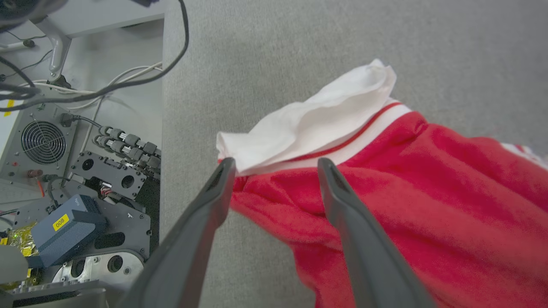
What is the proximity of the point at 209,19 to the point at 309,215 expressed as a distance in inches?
9.93

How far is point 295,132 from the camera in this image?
14.5 cm

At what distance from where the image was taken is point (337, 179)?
9.0cm

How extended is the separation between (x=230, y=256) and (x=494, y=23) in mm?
366

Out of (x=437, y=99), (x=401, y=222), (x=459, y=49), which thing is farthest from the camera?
(x=459, y=49)

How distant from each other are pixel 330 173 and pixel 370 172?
0.196ft

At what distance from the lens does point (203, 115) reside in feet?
0.640

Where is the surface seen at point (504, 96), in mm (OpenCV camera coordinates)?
(205, -49, 173)

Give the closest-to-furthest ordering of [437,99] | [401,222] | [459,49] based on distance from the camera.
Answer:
[401,222] → [437,99] → [459,49]

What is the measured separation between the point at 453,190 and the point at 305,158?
9.9 centimetres

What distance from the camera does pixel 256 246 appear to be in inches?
5.71

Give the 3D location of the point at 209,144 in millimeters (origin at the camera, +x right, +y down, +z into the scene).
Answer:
(-56, -7, 183)

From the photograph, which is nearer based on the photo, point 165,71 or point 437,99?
point 437,99

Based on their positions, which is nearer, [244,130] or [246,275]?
[246,275]

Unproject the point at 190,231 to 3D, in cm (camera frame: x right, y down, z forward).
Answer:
(-2.8, 2.6, 6.8)

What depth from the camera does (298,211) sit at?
0.449 feet

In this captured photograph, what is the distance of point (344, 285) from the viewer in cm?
12.5

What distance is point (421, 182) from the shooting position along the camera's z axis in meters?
0.140

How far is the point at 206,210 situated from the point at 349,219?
52 millimetres

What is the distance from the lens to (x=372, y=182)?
5.33 inches

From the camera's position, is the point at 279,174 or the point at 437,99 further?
the point at 437,99

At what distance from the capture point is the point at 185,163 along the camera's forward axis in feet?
0.592

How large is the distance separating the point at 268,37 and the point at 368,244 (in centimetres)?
22.1
